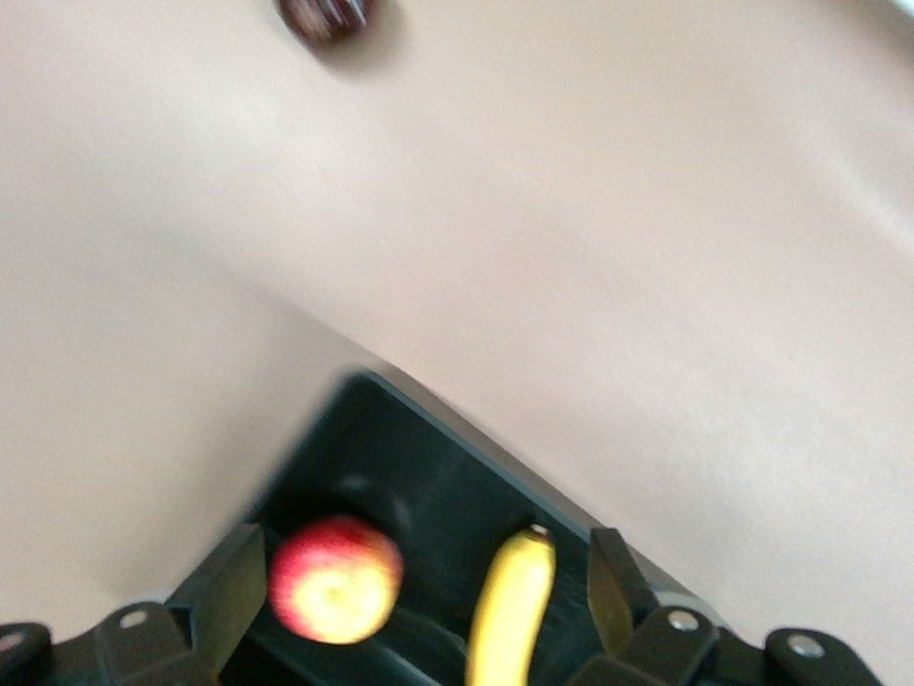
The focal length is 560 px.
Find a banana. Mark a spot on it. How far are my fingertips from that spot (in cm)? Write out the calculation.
Where the fingertips would meet: at (426, 558), depth ≈ 16.4 cm
Banana: at (509, 613), depth ≈ 34.5 cm
Forward = object depth − fingertip depth = 34.5 − 16.4 = 18.1 cm
Right of the fingertips ≈ 4.0 cm
Down from the fingertips ≈ 10.3 cm
Straight-line distance = √(forward² + right² + down²) = √(18.1² + 4.0² + 10.3²) = 21.2 cm
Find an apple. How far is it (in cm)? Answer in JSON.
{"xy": [337, 570], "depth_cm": 32.4}
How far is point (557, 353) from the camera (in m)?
0.378
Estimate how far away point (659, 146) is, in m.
0.363
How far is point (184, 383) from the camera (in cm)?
38.4
